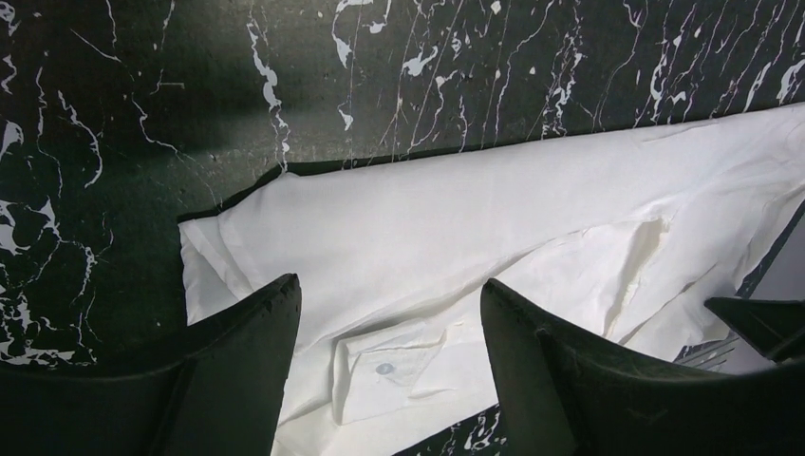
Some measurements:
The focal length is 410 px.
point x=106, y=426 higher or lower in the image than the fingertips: Lower
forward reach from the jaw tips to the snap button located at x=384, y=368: 32 millimetres
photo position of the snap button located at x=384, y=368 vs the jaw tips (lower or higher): Lower
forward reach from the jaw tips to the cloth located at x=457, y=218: 95 millimetres
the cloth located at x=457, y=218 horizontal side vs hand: Right
